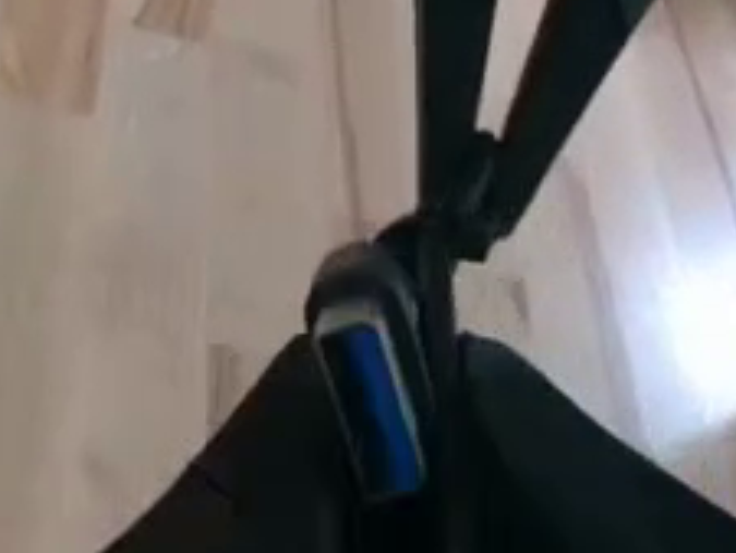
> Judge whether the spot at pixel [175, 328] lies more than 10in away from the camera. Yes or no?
yes
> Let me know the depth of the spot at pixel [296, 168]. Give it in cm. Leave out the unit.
39.8
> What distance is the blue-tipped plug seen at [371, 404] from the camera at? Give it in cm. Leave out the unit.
8.5
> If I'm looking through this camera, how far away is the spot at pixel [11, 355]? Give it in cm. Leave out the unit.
30.9
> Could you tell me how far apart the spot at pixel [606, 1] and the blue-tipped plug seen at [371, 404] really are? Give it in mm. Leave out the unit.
95
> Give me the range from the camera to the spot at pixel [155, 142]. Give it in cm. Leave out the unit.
37.3
